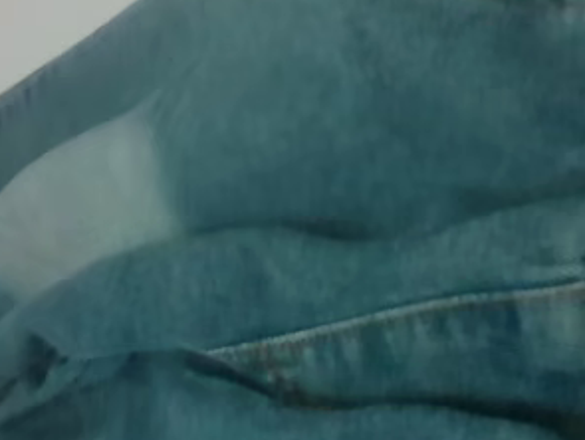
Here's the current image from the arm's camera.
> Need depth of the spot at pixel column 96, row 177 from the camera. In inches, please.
17.8in
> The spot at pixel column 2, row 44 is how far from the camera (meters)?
0.631m
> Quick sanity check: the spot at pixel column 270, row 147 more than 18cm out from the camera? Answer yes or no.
Yes
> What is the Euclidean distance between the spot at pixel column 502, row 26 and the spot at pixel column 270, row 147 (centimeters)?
9.9cm
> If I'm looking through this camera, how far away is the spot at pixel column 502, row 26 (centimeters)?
28.0cm
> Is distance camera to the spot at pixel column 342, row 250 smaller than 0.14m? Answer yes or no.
No
